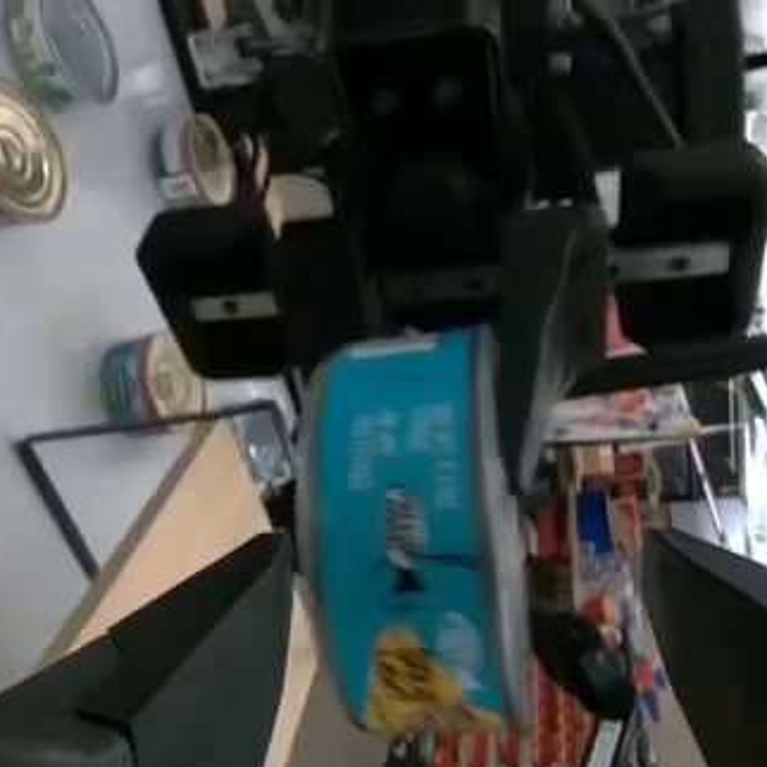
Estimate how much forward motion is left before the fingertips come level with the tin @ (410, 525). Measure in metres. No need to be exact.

Approximately 0.02 m.

